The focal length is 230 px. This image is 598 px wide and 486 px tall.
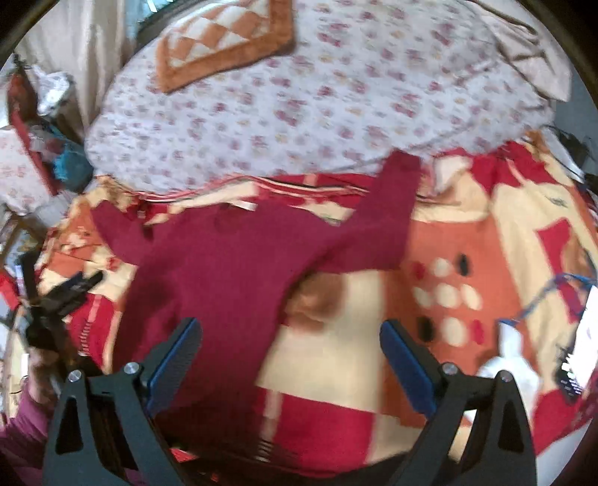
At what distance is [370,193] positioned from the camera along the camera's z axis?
41.8 cm

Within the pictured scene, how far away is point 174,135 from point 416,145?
62.3cm

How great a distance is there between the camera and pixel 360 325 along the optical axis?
0.863 ft

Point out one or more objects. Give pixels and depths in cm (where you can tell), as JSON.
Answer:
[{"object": "blue cord", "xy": [530, 307]}, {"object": "blanket", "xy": [355, 359], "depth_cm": 24.1}]

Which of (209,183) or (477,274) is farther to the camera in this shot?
(209,183)

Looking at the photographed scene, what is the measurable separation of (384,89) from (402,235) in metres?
0.329

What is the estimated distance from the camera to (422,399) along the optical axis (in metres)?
0.064

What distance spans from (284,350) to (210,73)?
0.609 m

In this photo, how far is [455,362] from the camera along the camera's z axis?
18.9 cm

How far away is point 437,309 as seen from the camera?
237 millimetres

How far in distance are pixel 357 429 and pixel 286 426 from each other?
0.082 metres

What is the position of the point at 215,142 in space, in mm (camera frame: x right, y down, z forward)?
(-183, -280, 501)

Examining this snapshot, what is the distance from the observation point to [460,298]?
9.13 inches

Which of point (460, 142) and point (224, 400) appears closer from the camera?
point (224, 400)

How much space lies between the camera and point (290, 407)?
0.226 metres

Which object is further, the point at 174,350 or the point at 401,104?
the point at 401,104

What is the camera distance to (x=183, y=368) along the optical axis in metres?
0.090

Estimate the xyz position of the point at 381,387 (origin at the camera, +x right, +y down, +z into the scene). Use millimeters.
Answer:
(105, 151, 214)
